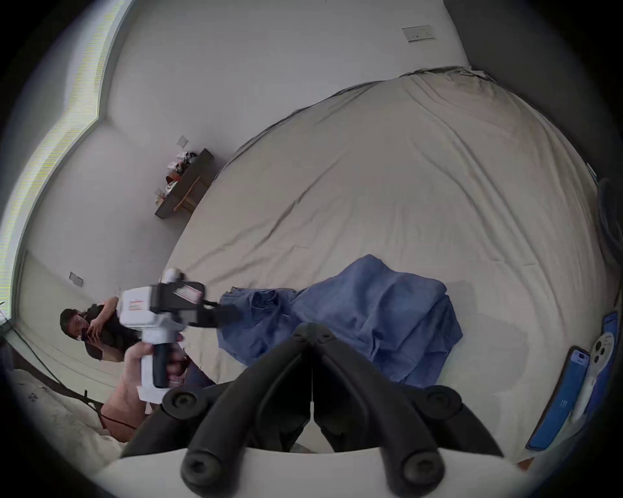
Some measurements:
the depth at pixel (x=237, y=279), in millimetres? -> Roughly 463 millimetres.
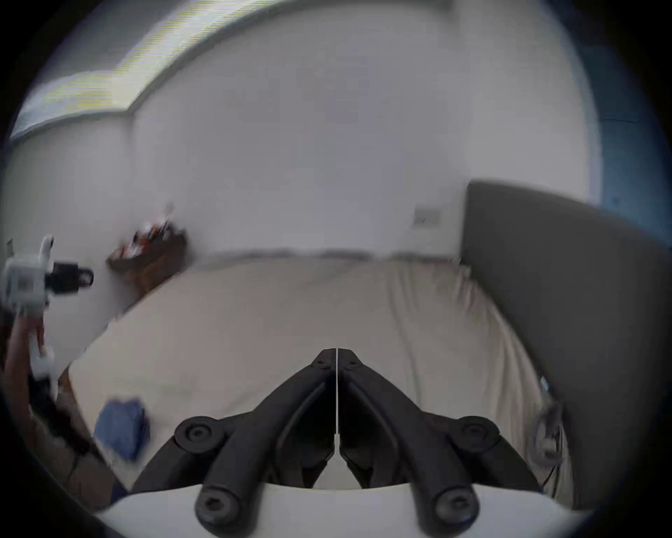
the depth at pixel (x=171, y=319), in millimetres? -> Roughly 735 millimetres.
